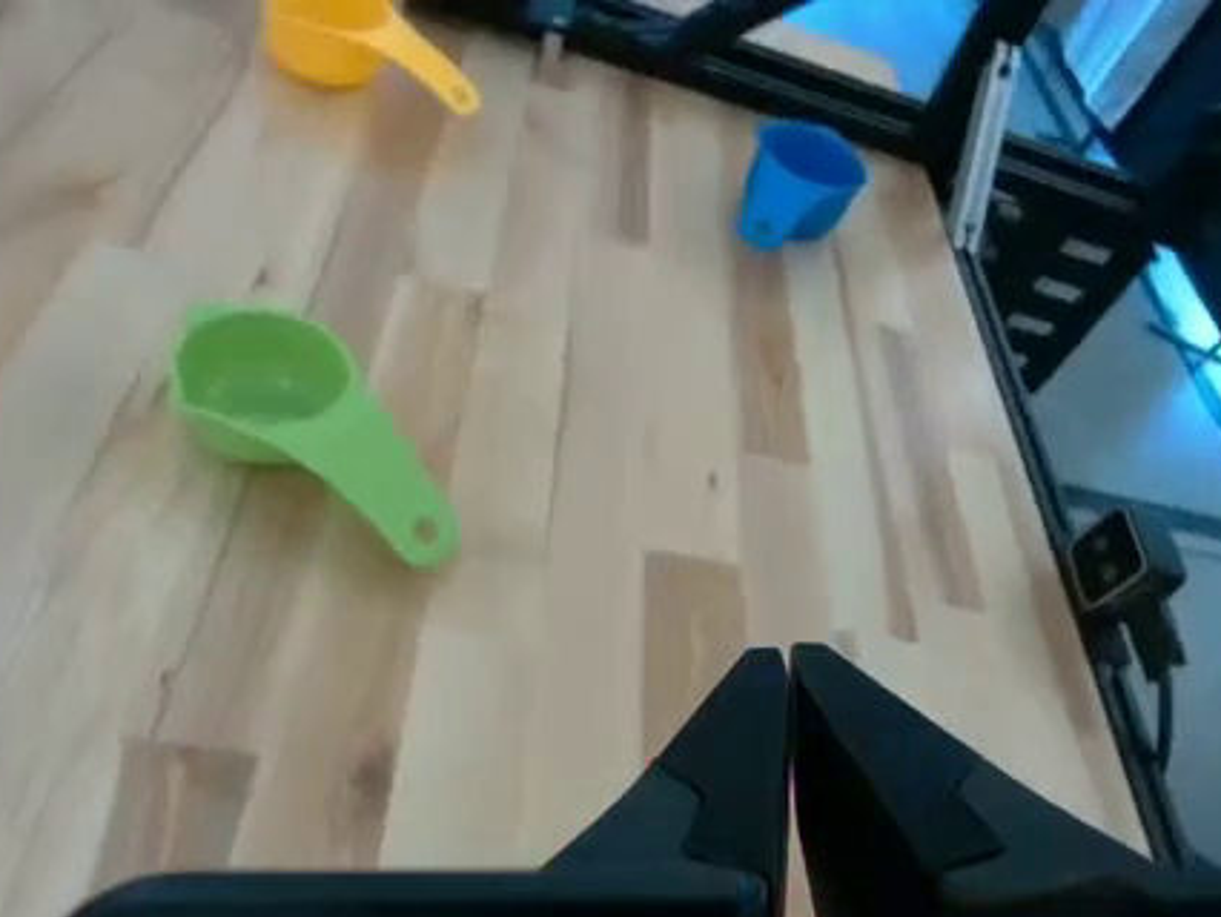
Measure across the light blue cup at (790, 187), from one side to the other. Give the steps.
Physical size ≈ 6.7 cm
Edge pixels: (750, 177), (850, 202)
Apparent size = √((850 - 750)² + (202 - 177)²) = 103 px
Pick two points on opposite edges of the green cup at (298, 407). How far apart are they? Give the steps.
Physical size ≈ 11.7 cm
Edge pixels: (182, 340), (440, 488)
Apparent size = √((440 - 182)² + (488 - 340)²) = 297 px
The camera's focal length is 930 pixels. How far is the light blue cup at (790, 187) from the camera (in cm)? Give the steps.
Distance from the camera = focal length · physical size / apparent size = 930 · 6.7 / 103 = 60.5 cm
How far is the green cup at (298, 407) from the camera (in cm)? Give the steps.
Distance from the camera = focal length · physical size / apparent size = 930 · 11.7 / 297 = 36.6 cm
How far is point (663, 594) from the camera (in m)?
0.416
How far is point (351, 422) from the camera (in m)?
0.370
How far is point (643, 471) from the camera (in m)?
0.460
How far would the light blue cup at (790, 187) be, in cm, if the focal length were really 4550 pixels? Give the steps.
Distance from the camera = focal length · physical size / apparent size = 4550 · 6.7 / 103 = 296.0 cm
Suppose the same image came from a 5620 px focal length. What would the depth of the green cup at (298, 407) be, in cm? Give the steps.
Distance from the camera = focal length · physical size / apparent size = 5620 · 11.7 / 297 = 221.4 cm
